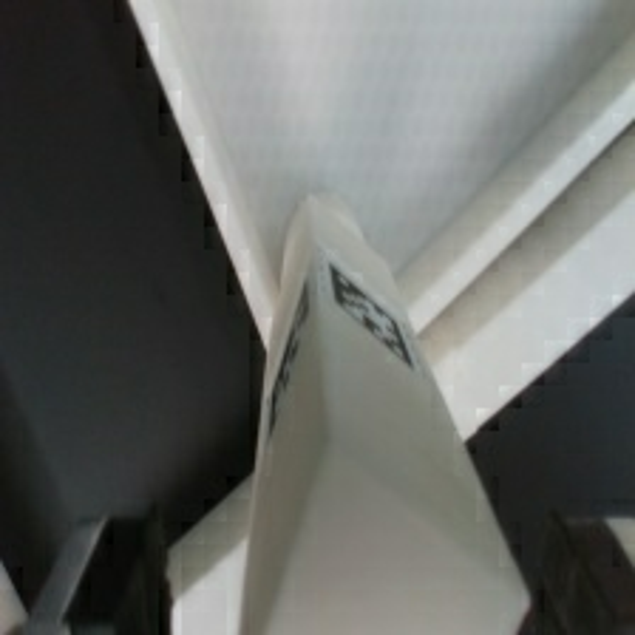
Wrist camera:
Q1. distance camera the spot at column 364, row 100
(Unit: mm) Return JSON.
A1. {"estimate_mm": 172}

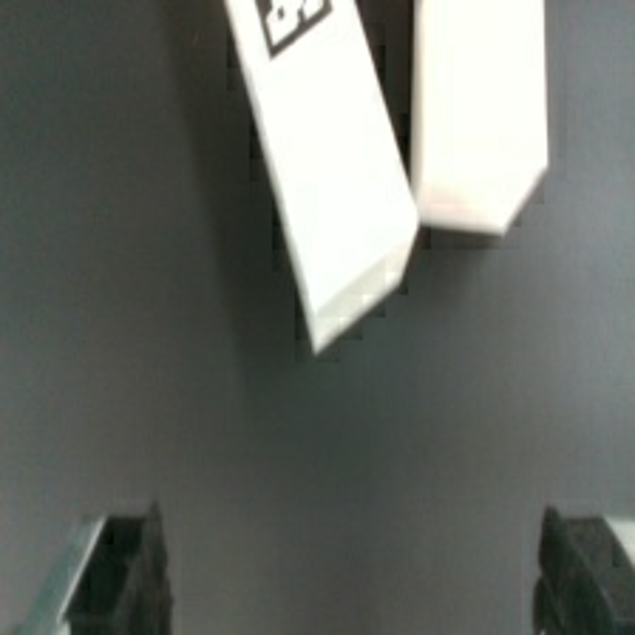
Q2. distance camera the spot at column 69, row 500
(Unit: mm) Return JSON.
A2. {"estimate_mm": 135}

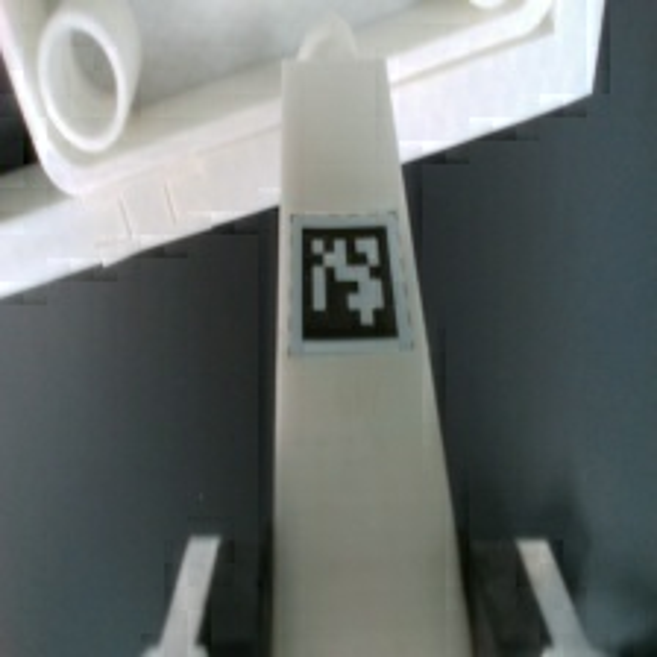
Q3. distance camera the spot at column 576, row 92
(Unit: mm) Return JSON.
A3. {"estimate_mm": 203}

